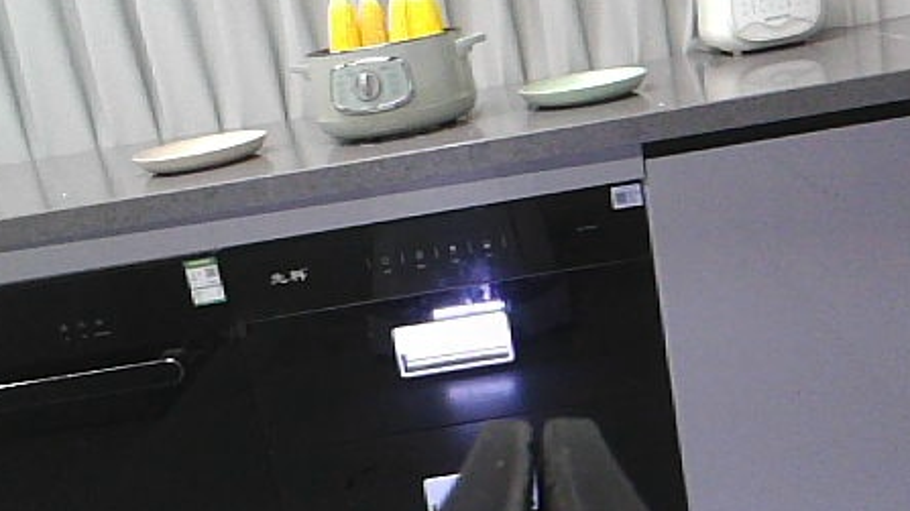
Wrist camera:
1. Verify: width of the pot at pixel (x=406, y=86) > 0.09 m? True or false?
True
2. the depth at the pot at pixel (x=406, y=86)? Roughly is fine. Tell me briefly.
The camera sees the pot at pixel (x=406, y=86) at a depth of 1.4 m.
